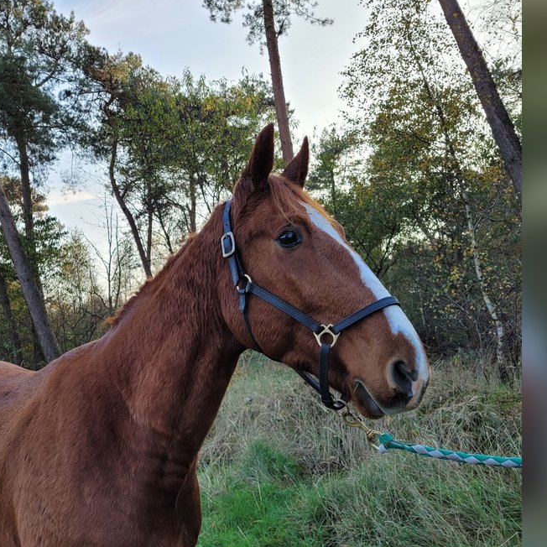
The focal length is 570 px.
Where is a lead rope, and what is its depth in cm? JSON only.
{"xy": [425, 450], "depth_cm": 127.1}
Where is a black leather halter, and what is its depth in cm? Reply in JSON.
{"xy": [292, 312], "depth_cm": 124.5}
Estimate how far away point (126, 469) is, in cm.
127.8
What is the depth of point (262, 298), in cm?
127.0
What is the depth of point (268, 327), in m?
1.262
